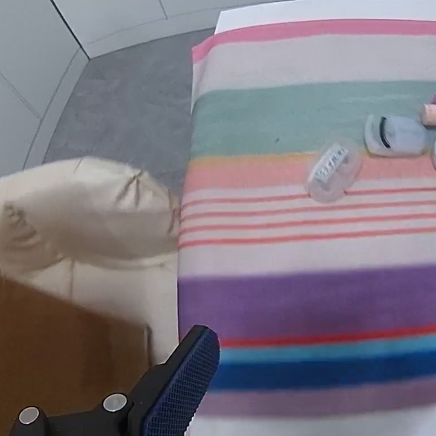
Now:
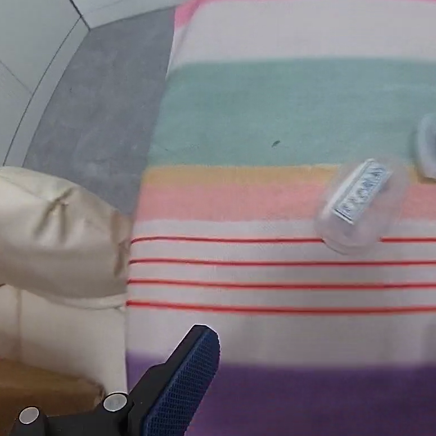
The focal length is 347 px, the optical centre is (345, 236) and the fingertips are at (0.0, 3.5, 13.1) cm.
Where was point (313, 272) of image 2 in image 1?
[304, 214]
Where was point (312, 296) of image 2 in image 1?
[304, 229]
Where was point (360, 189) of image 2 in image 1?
[330, 162]
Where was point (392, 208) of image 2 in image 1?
[352, 173]
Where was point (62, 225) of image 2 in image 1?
[137, 195]
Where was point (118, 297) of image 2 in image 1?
[165, 254]
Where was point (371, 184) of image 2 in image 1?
[336, 158]
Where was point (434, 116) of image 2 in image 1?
[375, 115]
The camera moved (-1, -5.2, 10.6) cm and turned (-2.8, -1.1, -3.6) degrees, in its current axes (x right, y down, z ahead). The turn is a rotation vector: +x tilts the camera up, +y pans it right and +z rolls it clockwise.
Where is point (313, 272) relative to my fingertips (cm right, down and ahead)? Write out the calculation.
Match in image 1: (304, 214)
Lens distortion: small
Corrected for the turn = (304, 214) rotated by (2.8, 1.1, 3.6) degrees = (313, 195)
Parallax in y = 195 − 272 = -77 px
Pixels from centre = 195 − 236 = -41 px
Depth = (focal length × move down − pixels from centre × move ahead) ÷ parallax = (347 × (-5.2) − (-41) × 10.6) ÷ (-77) = (-1804.4 − (-434.6)) ÷ (-77) = -1369.8 ÷ (-77) = 17.8 cm
Right of the camera = (x − centre x) × depth ÷ focal length = (313 − 345) × 17.8 ÷ 347 = -1.6 cm
Down from the camera = (y − centre y) × depth ÷ focal length = (272 − 236) × 17.8 ÷ 347 = 1.8 cm
From the fingertips = (right, down, depth) − fingertips = (-1.6, 1.8, 17.8) − (0.0, 3.5, 13.1) = (-1.6, -1.7, 4.7) cm
Is that point where the fingertips would close? no
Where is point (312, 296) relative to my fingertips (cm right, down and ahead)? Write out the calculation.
Match in image 1: (304, 229)
Lens distortion: small
Corrected for the turn = (304, 229) rotated by (2.8, 1.1, 3.6) degrees = (312, 210)
Parallax in y = 210 − 296 = -86 px
Pixels from centre = 210 − 236 = -26 px
Depth = (focal length × move down − pixels from centre × move ahead) ÷ parallax = (347 × (-5.2) − (-26) × 10.6) ÷ (-86) = (-1804.4 − (-275.6)) ÷ (-86) = -1528.8 ÷ (-86) = 17.8 cm
Right of the camera = (x − centre x) × depth ÷ focal length = (312 − 345) × 17.8 ÷ 347 = -1.7 cm
Down from the camera = (y − centre y) × depth ÷ focal length = (296 − 236) × 17.8 ÷ 347 = 3.1 cm
From the fingertips = (right, down, depth) − fingertips = (-1.7, 3.1, 17.8) − (0.0, 3.5, 13.1) = (-1.7, -0.4, 4.7) cm
Is that point where the fingertips would close? no
